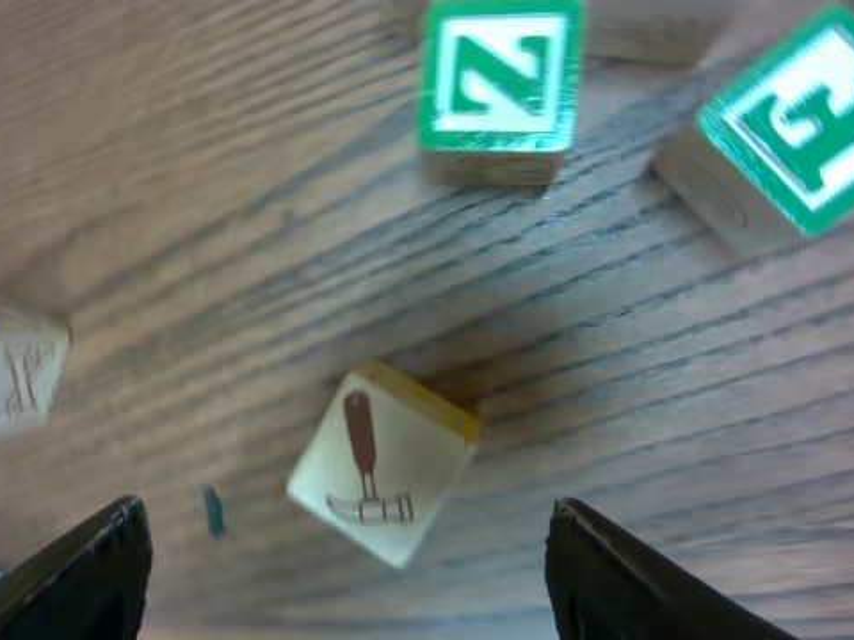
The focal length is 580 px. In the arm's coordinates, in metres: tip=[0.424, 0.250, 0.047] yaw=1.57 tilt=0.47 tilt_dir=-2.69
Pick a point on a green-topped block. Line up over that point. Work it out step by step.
Green-topped block: pixel (502, 43)
Where the gripper would land: (369, 487)
Error right in the image ≈ 0.026 m
Error up in the image ≈ 0.087 m
Image right, in the arm's axes = (cos(yaw), sin(yaw)) = (cos(1.57), sin(1.57)) = (0.001, 1.000)
Image up, in the arm's axes = (-sin(yaw), cos(yaw)) = (-1.000, 0.001)
Move = error right × image right + error up × image up = 0.026 × (0.001, 1.000) + 0.087 × (-1.000, 0.001) = (-0.087, 0.026) m
New position = tip + move = (0.424, 0.250) + (-0.087, 0.026) = (0.337, 0.276) m
Distance to move = √((-0.087)² + 0.026²) = 0.091 m
Lined up before the move (within 0.02 m)? 0.091 ≥ 0.02, so no
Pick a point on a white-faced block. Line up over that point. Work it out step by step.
White-faced block: pixel (799, 143)
Where the gripper would land: (369, 487)
Error right in the image ≈ 0.076 m
Error up in the image ≈ 0.065 m
Image right, in the arm's axes = (cos(yaw), sin(yaw)) = (cos(1.57), sin(1.57)) = (0.001, 1.000)
Image up, in the arm's axes = (-sin(yaw), cos(yaw)) = (-1.000, 0.001)
Move = error right × image right + error up × image up = 0.076 × (0.001, 1.000) + 0.065 × (-1.000, 0.001) = (-0.065, 0.076) m
New position = tip + move = (0.424, 0.250) + (-0.065, 0.076) = (0.359, 0.326) m
Distance to move = √((-0.065)² + 0.076²) = 0.100 m
Lined up before the move (within 0.02 m)? 0.100 ≥ 0.02, so no
